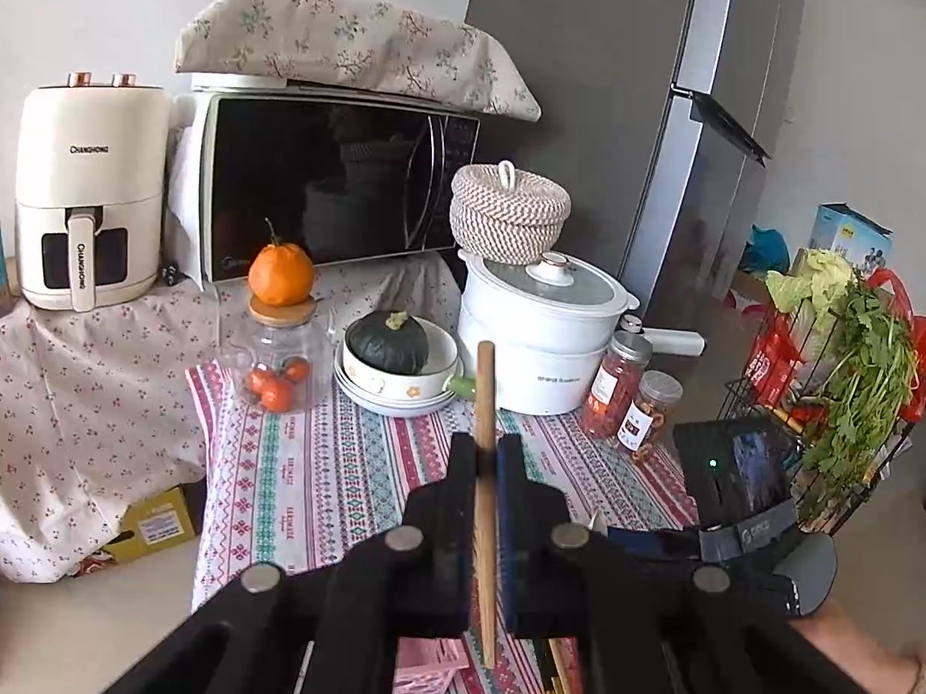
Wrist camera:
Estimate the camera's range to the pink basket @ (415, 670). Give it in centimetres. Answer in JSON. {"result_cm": 21.6}
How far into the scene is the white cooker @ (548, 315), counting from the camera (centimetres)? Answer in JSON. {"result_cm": 54.4}
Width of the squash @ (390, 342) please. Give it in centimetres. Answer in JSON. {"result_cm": 10.2}
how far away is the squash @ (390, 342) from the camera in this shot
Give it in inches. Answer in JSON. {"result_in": 21.4}
